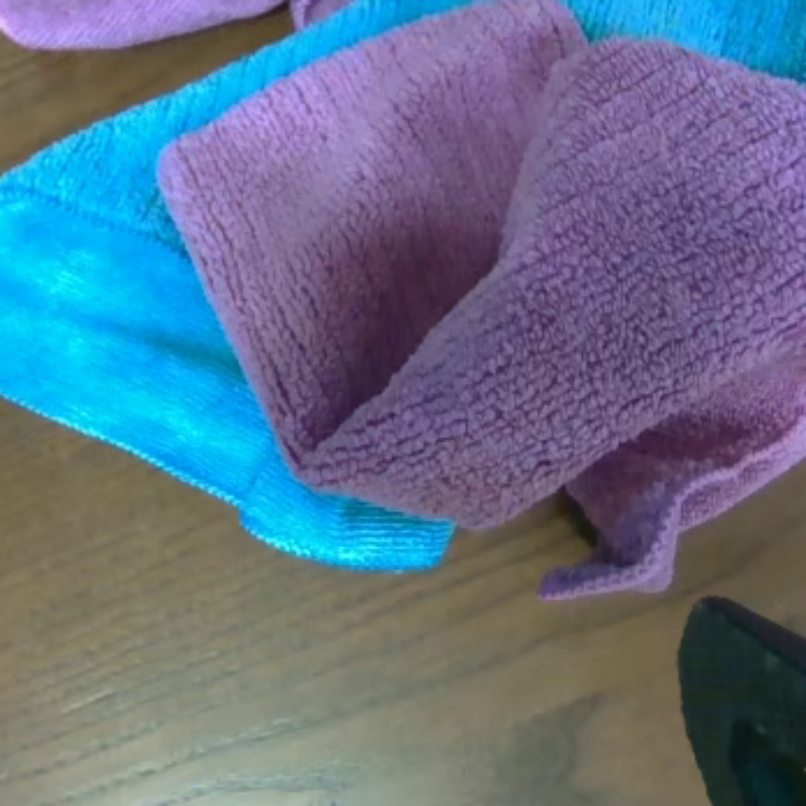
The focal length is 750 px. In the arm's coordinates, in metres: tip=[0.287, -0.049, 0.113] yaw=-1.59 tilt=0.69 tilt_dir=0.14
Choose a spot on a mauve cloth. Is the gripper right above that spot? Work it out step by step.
Mauve cloth: pixel (582, 283)
Spot straight below the gripper: (364, 616)
Gap right in the image ≈ 0.048 m
Gap up in the image ≈ 0.066 m
Image right, in the arm's axes = (cos(yaw), sin(yaw)) = (cos(-1.59), sin(-1.59)) = (-0.019, -1.000)
Image up, in the arm's axes = (-sin(yaw), cos(yaw)) = (1.000, -0.019)
Move = gap right · image right + gap up · image up = 0.048 · (-0.019, -1.000) + 0.066 · (1.000, -0.019) = (0.065, -0.049) m
Goal = tip + move = (0.287, -0.049) + (0.065, -0.049) = (0.352, -0.098) m
Distance to move = √(0.065² + (-0.049)²) = 0.081 m
Lined up (within 0.02 m)? 0.081 ≥ 0.02, so no
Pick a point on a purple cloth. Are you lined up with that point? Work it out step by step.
Purple cloth: pixel (63, 10)
Spot straight below the gripper: (364, 616)
Gap right in the image ≈ -0.098 m
Gap up in the image ≈ 0.194 m
Image right, in the arm's axes = (cos(yaw), sin(yaw)) = (cos(-1.59), sin(-1.59)) = (-0.019, -1.000)
Image up, in the arm's axes = (-sin(yaw), cos(yaw)) = (1.000, -0.019)
Move = gap right · image right + gap up · image up = -0.098 · (-0.019, -1.000) + 0.194 · (1.000, -0.019) = (0.196, 0.094) m
Goal = tip + move = (0.287, -0.049) + (0.196, 0.094) = (0.483, 0.045) m
Distance to move = √(0.196² + 0.094²) = 0.217 m
Lined up (within 0.02 m)? 0.217 ≥ 0.02, so no
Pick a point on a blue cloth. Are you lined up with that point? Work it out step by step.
Blue cloth: pixel (59, 306)
Spot straight below the gripper: (364, 616)
Gap right in the image ≈ -0.097 m
Gap up in the image ≈ 0.094 m
Image right, in the arm's axes = (cos(yaw), sin(yaw)) = (cos(-1.59), sin(-1.59)) = (-0.019, -1.000)
Image up, in the arm's axes = (-sin(yaw), cos(yaw)) = (1.000, -0.019)
Move = gap right · image right + gap up · image up = -0.097 · (-0.019, -1.000) + 0.094 · (1.000, -0.019) = (0.096, 0.095) m
Goal = tip + move = (0.287, -0.049) + (0.096, 0.095) = (0.383, 0.046) m
Distance to move = √(0.096² + 0.095²) = 0.135 m
Lined up (within 0.02 m)? 0.135 ≥ 0.02, so no
